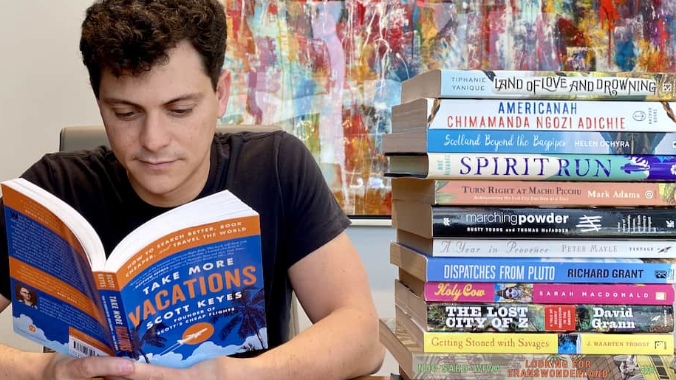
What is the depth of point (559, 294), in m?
0.696
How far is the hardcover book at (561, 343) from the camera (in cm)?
69.5
